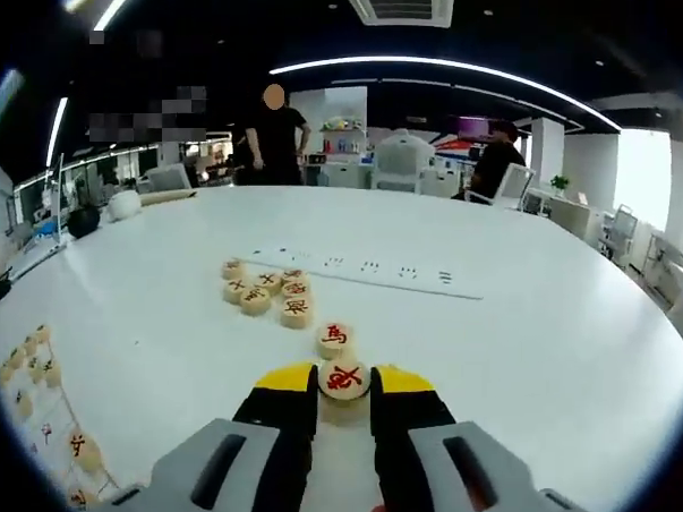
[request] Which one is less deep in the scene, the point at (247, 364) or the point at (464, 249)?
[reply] The point at (247, 364), it seems.
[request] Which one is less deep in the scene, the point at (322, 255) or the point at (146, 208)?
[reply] The point at (322, 255), it seems.
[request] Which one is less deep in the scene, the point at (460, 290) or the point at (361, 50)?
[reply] The point at (460, 290), it seems.
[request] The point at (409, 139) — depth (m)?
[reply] The depth is 2.121 m.
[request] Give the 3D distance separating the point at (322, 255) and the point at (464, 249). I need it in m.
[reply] My estimate is 0.209 m.
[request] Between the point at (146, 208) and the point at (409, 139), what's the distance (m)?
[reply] Close to 2.243 m.
